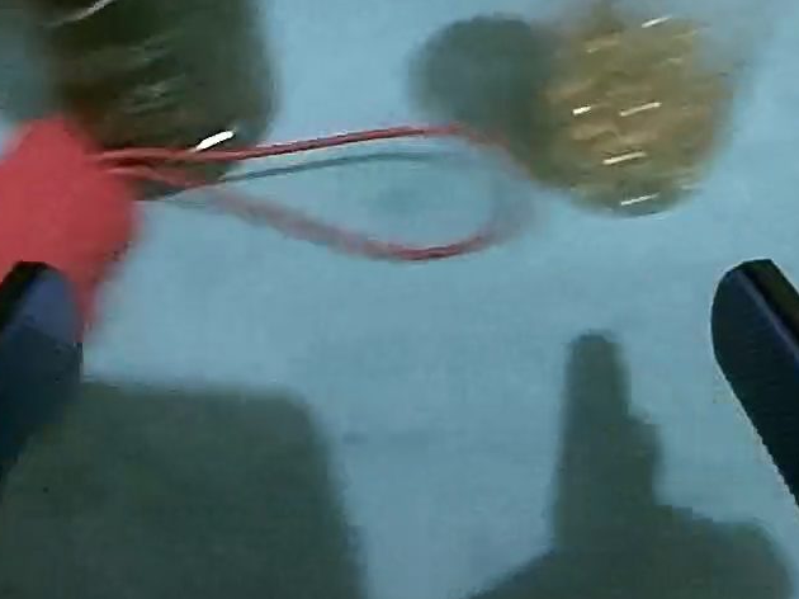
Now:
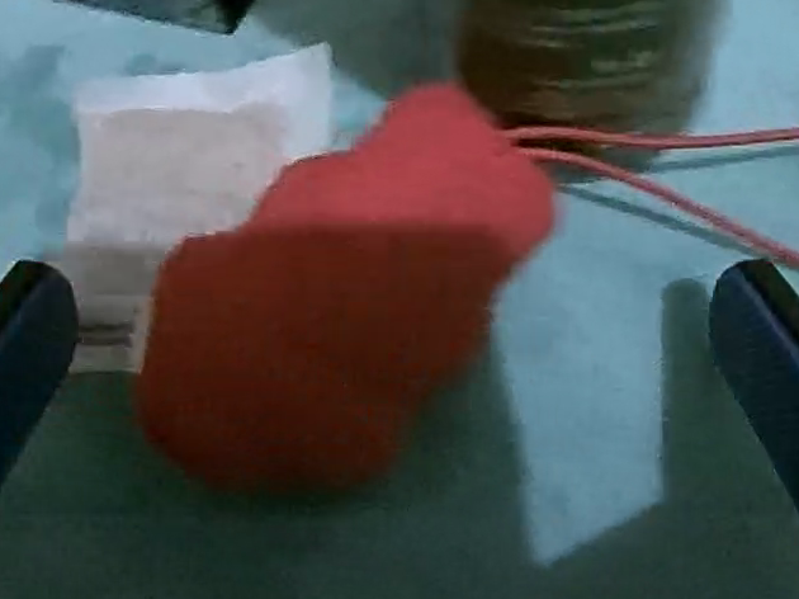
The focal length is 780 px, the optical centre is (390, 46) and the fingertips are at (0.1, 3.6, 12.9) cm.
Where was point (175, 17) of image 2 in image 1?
out of view
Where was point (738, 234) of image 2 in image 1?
[293, 227]
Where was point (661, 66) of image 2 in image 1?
[183, 93]
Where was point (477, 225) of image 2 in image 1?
[59, 225]
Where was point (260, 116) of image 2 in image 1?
out of view
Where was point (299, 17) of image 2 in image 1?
out of view
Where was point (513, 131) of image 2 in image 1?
[101, 154]
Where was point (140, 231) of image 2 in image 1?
out of view
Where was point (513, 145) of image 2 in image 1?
[96, 164]
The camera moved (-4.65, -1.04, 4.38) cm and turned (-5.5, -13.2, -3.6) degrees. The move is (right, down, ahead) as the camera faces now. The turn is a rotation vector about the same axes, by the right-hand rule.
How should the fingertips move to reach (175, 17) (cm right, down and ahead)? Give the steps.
In image 1: out of view, so can't triangulate
Depth by eye ≈ 18.1 cm
Right of the camera = (x - centre x) * depth / focal length = (175 - 390) * 18.1 / 780 = -5.0 cm
Down from the camera = (y - centre y) * depth / focal length = (17 - 46) * 18.1 / 780 = -0.7 cm
From the fingertips = (right, down, depth) - fingertips = (-5.0, -0.7, 18.1) - (0.1, 3.6, 12.9) = (-5.1, -4.3, 5.2) cm
Between the fingers? no
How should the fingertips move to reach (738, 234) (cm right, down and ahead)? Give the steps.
In image 1: (293, 227)
Lens distortion: too large to triangulate
Depth by eye ≈ 12.4 cm
Right of the camera ≈ 6.1 cm
Down from the camera ≈ 3.3 cm
From the fingertips = (right, down, depth) - fingertips = (6.1, 3.3, 12.4) - (0.1, 3.6, 12.9) = (6.0, -0.3, -0.5) cm
Between the fingers? no
